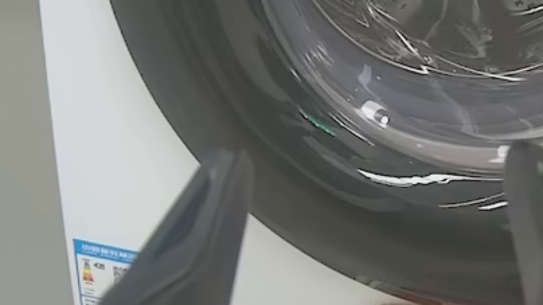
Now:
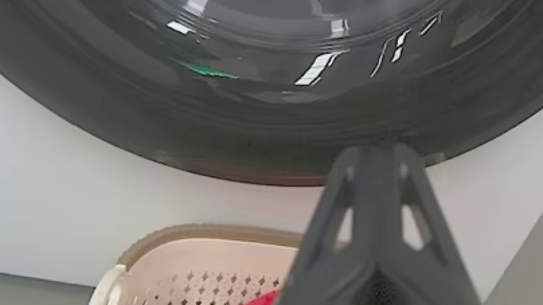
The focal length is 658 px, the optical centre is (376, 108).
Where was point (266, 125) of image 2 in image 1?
[457, 206]
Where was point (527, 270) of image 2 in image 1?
out of view
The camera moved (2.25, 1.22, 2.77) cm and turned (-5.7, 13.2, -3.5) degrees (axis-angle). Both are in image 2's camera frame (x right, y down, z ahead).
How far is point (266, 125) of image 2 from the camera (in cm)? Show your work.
In image 1: (457, 206)
Lens distortion: small
With the camera's turn undone = (457, 206) rotated by (5.7, -13.2, 3.5) degrees = (301, 140)
Disparity in x = 301 − 266 = 35 px
Pixels from centre = 301 − 376 = -75 px
Depth = (focal length × move right − pixels from centre × move ahead) / disparity = (658 × 2.25 − (-75) × 2.77) / 35 = (1480.5 − (-207.75)) / 35 = 1688.25 / 35 = 48.2 cm
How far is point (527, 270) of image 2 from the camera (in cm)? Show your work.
In image 1: out of view, so can't triangulate
Depth ≈ 89.5 cm
